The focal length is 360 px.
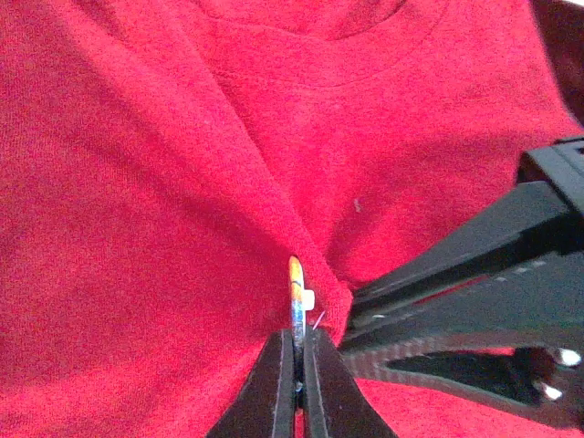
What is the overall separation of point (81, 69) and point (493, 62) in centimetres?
19.4

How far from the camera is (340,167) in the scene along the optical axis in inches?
6.07

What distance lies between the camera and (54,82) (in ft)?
0.439

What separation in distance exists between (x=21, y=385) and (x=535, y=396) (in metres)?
0.166

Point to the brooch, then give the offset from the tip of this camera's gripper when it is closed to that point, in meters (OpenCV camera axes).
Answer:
(297,297), offset (0.000, -0.015, -0.003)

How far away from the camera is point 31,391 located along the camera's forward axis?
0.117 m

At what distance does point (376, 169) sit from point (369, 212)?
0.020m

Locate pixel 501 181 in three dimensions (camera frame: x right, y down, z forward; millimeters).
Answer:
(102, -20, 176)

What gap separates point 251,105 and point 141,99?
0.042m

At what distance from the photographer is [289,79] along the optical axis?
0.151 metres

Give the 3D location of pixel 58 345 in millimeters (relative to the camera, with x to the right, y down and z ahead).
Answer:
(-82, 43, 122)

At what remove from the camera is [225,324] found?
0.134 metres

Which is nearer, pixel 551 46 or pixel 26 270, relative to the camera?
pixel 26 270

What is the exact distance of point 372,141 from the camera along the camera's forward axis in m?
0.159

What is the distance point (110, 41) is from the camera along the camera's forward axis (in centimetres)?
13.7

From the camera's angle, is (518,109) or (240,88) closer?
(240,88)

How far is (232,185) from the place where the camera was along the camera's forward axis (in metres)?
0.128

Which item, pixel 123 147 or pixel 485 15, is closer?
pixel 123 147
